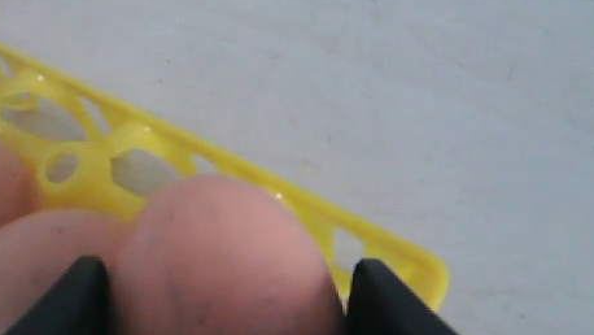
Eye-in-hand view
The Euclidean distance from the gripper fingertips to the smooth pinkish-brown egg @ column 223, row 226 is 2 centimetres.
